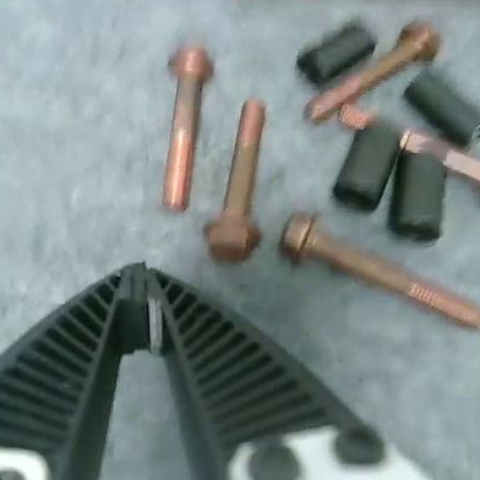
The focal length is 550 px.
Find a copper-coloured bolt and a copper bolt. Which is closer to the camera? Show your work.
Copper-coloured bolt: at (418, 42), depth ≈ 25.0 cm
Copper bolt: at (303, 240), depth ≈ 19.6 cm
Depths: 19.6 < 25.0
Closer: copper bolt
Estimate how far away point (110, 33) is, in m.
0.262
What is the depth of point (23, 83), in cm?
24.5
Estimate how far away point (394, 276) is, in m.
0.195
